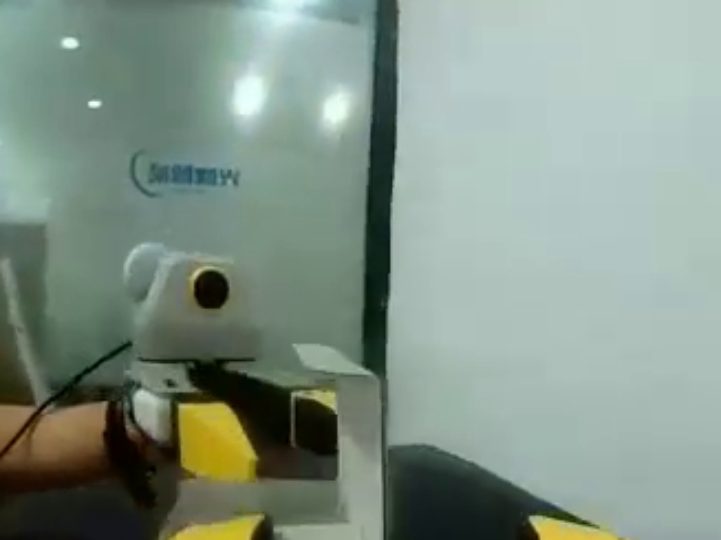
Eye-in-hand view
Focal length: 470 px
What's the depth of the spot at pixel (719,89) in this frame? ~0.338 meters
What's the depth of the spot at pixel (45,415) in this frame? ~0.302 meters
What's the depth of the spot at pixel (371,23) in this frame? ~1.110 meters
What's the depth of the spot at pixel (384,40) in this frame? ~1.097 meters
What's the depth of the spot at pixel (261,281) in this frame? ~0.992 meters
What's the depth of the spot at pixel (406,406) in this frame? ~0.934 meters
